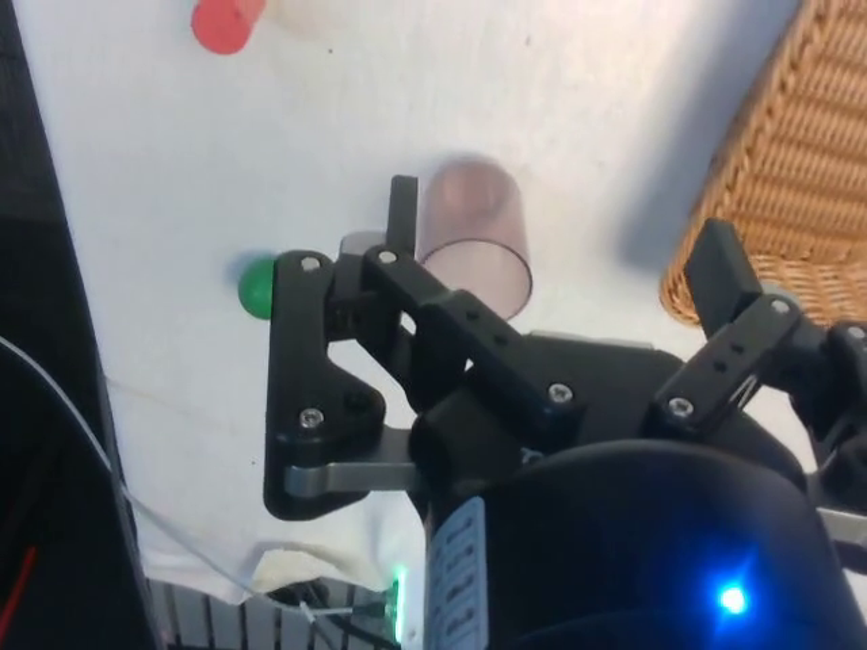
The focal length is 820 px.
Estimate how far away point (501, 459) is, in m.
0.135
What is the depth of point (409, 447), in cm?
14.8
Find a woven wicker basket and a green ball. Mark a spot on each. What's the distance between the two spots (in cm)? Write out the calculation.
Woven wicker basket: pixel (787, 182), depth ≈ 51.5 cm
Green ball: pixel (258, 278), depth ≈ 56.7 cm
Gap across the image ≈ 34.5 cm
Depth gap = 56.7 - 51.5 = 5.2 cm
Total distance = √(gap across the image² + depth gap²) = √(34.5² + 5.2²) = 34.9 cm
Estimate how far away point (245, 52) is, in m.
0.484
